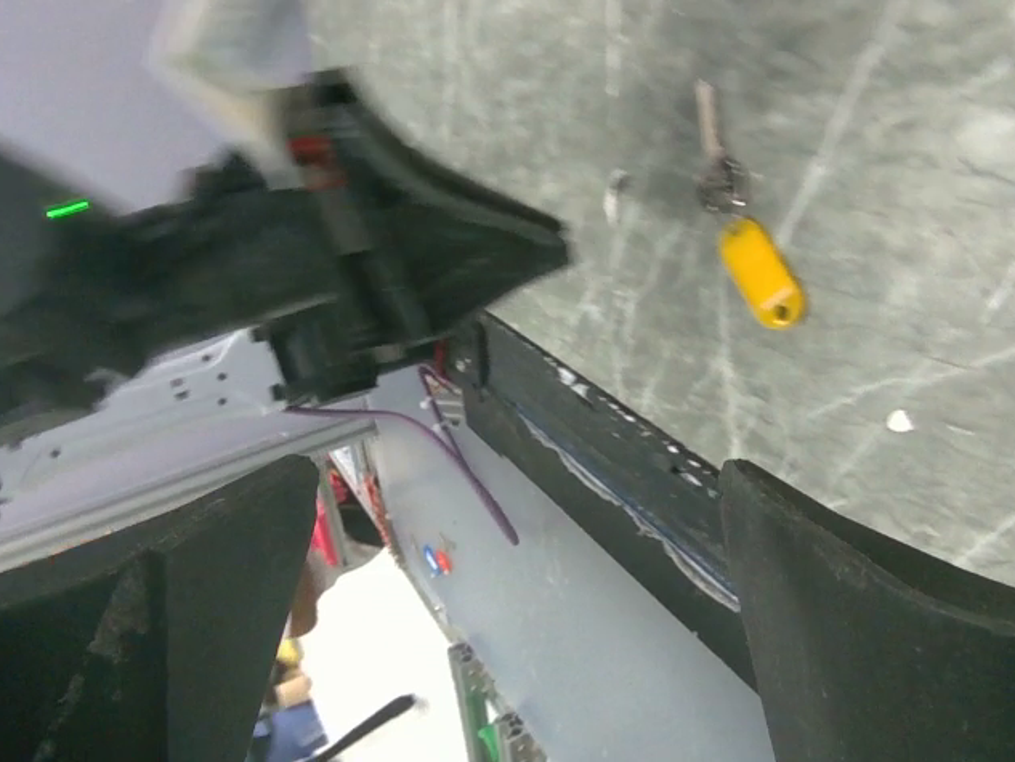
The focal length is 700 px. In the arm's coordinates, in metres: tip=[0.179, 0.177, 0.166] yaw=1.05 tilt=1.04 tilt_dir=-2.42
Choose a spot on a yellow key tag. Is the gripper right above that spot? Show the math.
Yellow key tag: at (757, 271)
Where the gripper would land: (963, 288)
Offset right in the image ≈ -0.076 m
Offset up in the image ≈ -0.023 m (measured in the arm's xy plane; from this camera angle, the point appears above the landing spot)
Image right, in the arm's axes = (cos(yaw), sin(yaw)) = (cos(1.05), sin(1.05)) = (0.498, 0.867)
Image up, in the arm's axes = (-sin(yaw), cos(yaw)) = (-0.867, 0.498)
Move = offset right * image right + offset up * image up = -0.076 * (0.498, 0.867) + (-0.023) * (-0.867, 0.498) = (-0.018, -0.077) m
Goal = tip + move = (0.179, 0.177) + (-0.018, -0.077) = (0.161, 0.100) m
Distance to move = sqrt((-0.018)^2 + (-0.077)^2) = 0.079 m
Lined up (within 0.02 m)? 0.079 >= 0.02, so no
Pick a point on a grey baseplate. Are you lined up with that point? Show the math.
Grey baseplate: at (626, 698)
Where the gripper would land: (963, 288)
Offset right in the image ≈ -0.127 m
Offset up in the image ≈ -0.396 m
Image right, in the arm's axes = (cos(yaw), sin(yaw)) = (cos(1.05), sin(1.05)) = (0.498, 0.867)
Image up, in the arm's axes = (-sin(yaw), cos(yaw)) = (-0.867, 0.498)
Move = offset right * image right + offset up * image up = -0.127 * (0.498, 0.867) + (-0.396) * (-0.867, 0.498) = (0.280, -0.307) m
Goal = tip + move = (0.179, 0.177) + (0.280, -0.307) = (0.459, -0.130) m
Distance to move = sqrt(0.280^2 + (-0.307)^2) = 0.416 m
Lined up (within 0.02 m)? 0.416 >= 0.02, so no
